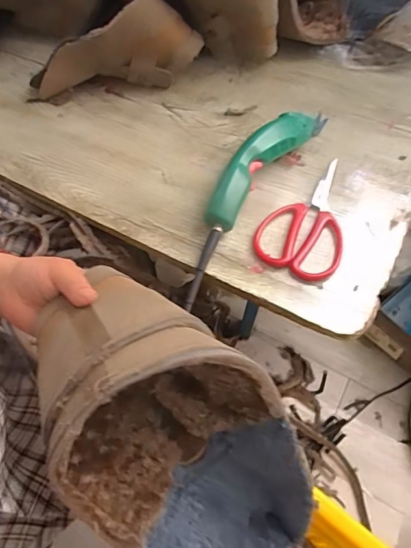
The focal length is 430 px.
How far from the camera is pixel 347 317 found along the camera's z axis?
0.467 m

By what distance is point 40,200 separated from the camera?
0.551m

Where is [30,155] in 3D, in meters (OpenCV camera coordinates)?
(-0.244, -0.165, 0.579)

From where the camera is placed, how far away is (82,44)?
56.2 cm

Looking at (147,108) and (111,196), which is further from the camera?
(147,108)

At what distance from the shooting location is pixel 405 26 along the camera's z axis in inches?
26.08

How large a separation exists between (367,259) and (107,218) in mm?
309

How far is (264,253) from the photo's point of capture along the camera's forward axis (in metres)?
0.500

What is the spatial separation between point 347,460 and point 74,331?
0.750m

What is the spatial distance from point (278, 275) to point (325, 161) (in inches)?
7.64

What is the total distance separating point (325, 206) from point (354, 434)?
594 millimetres

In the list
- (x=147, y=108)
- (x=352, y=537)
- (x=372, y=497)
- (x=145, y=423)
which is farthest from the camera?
(x=372, y=497)

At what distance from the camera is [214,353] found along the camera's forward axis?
299 millimetres

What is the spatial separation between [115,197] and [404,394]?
30.63 inches

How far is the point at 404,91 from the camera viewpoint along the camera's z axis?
26.20 inches

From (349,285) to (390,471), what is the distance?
0.603 meters

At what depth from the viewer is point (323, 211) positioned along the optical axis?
1.763ft

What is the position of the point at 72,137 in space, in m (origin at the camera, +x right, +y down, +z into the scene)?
(-0.191, -0.196, 0.599)

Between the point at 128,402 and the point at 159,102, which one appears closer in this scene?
the point at 128,402

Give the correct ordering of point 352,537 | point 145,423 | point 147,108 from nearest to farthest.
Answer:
point 145,423 < point 352,537 < point 147,108

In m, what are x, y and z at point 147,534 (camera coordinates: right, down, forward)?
(-0.045, 0.198, 0.332)

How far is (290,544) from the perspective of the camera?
37.7 centimetres

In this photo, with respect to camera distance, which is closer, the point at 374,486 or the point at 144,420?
the point at 144,420
